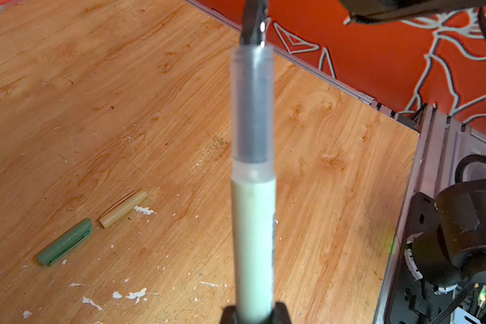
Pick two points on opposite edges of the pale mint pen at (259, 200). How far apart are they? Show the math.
Actual span ≈ 1.1 cm
Edge pixels: (232, 200), (275, 200)
Span in the image = 275 - 232 = 43 px
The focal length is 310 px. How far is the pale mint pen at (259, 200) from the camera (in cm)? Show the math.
Distance = focal length * actual span / span in the image = 310 * 1.1 / 43 = 7.9 cm
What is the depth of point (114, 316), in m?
0.30
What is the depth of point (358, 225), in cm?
42.0
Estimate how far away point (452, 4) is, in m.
0.10
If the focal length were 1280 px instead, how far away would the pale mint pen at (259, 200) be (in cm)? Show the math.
Distance = focal length * actual span / span in the image = 1280 * 1.1 / 43 = 32.7 cm
